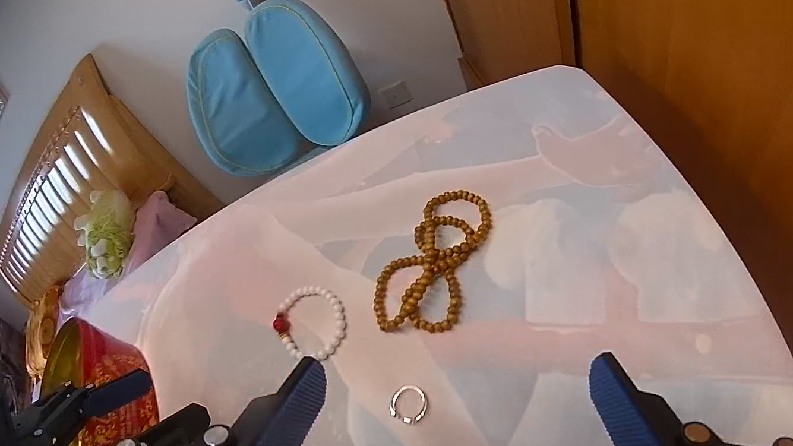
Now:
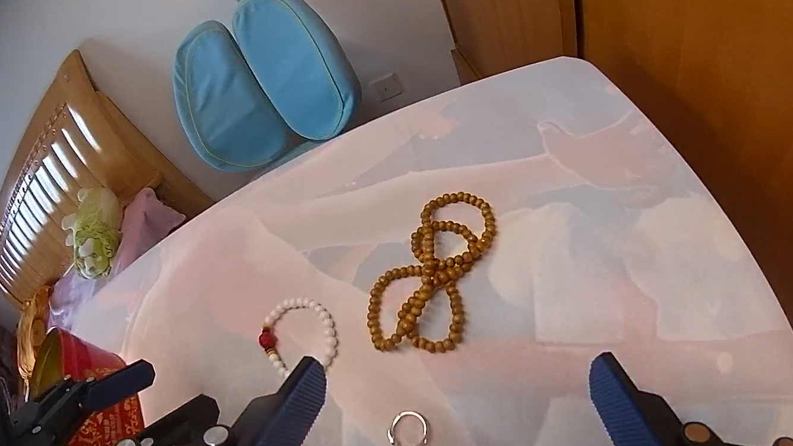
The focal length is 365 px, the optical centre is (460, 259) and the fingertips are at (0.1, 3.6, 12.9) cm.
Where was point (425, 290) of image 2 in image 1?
[426, 277]
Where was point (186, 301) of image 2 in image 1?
[203, 293]
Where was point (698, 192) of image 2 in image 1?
[680, 187]
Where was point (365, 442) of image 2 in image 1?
[368, 415]
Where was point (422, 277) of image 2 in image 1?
[424, 265]
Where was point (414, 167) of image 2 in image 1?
[418, 169]
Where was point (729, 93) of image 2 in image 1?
[712, 94]
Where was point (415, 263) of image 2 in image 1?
[418, 254]
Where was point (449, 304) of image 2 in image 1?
[447, 289]
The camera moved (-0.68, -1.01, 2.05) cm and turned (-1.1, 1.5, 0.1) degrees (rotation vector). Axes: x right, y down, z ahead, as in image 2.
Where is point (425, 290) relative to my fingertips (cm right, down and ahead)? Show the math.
Same point in image 1: (426, 277)
Lens distortion: small
With the camera's turn undone = (426, 277) rotated by (1.1, -1.5, -0.1) degrees = (416, 270)
Shift in y = 270 - 290 = -20 px
Pixels from centre = 270 - 259 = 11 px
Depth = (focal length * move down - pixels from centre * move ahead) / shift = (365 * (-1.01) - 11 * 2.05) / (-20) = (-368.65 - 22.55) / (-20) = -391.2 / (-20) = 19.6 cm
Right of the camera = (x - centre x) * depth / focal length = (425 - 460) * 19.6 / 365 = -1.9 cm
Down from the camera = (y - centre y) * depth / focal length = (290 - 259) * 19.6 / 365 = 1.7 cm
Offset = (right, down, depth) - fingertips = (-1.9, 1.7, 19.6) - (0.1, 3.6, 12.9) = (-2.0, -1.9, 6.7) cm
Between the fingers? no
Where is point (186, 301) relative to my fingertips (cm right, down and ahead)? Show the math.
Same point in image 1: (203, 293)
Lens distortion: too large to triangulate
Depth ≈ 24.6 cm
Right of the camera ≈ -23.5 cm
Down from the camera ≈ 3.7 cm
Offset = (right, down, depth) - fingertips = (-23.5, 3.7, 24.6) - (0.1, 3.6, 12.9) = (-23.6, 0.1, 11.7) cm
Between the fingers? no
